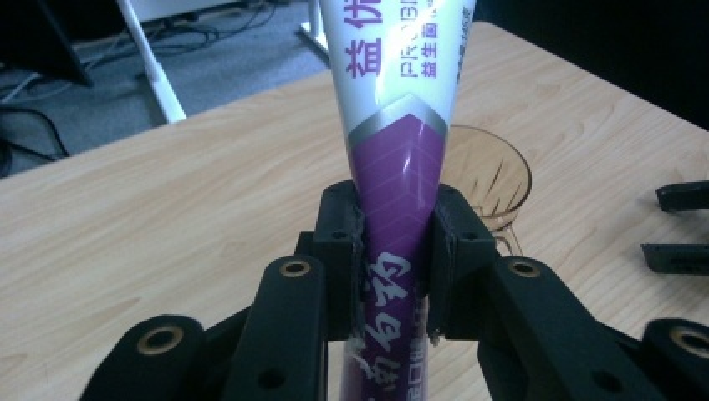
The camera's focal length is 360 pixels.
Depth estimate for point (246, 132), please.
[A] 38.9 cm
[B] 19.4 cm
A
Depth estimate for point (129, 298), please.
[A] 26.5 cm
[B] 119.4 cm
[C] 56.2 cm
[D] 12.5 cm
A
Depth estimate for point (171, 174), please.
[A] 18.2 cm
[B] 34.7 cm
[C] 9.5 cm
B
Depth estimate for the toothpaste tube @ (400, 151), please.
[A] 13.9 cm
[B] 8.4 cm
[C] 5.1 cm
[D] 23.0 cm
B
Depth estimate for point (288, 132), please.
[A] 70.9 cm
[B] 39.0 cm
B
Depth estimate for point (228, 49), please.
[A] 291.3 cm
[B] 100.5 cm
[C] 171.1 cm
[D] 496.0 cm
C
